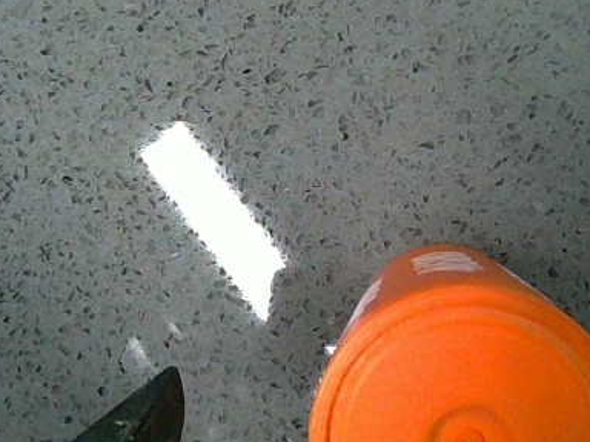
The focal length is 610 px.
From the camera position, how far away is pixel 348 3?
162 mm

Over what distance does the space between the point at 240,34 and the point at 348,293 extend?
0.075 m

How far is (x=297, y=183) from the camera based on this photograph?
6.50 inches

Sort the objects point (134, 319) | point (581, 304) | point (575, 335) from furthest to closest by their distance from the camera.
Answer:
point (134, 319) > point (581, 304) > point (575, 335)

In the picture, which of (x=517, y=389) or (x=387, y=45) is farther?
(x=387, y=45)

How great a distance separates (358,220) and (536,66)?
61 mm

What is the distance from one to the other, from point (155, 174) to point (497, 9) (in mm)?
100

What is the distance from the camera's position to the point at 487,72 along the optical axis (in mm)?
155

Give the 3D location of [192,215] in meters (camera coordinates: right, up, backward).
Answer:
(-0.027, 0.001, -0.170)

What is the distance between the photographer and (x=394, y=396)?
82 millimetres

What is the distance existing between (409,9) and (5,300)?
13.6cm

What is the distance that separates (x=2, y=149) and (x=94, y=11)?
0.046 meters

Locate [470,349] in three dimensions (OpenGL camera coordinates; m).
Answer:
(0.024, -0.017, -0.080)

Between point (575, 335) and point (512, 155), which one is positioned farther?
point (512, 155)

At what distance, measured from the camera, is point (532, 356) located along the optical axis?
7.8 cm

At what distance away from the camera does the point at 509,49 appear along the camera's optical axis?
15.4 cm

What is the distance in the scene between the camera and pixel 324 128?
0.163m

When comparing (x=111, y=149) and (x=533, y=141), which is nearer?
(x=533, y=141)

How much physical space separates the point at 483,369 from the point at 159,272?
11.2 cm

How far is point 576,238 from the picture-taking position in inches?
5.97

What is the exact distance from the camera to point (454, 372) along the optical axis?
8.0 centimetres

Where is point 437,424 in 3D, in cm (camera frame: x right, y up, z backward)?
(1.9, -2.8, -8.1)

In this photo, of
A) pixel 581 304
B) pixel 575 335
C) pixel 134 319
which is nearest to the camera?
pixel 575 335
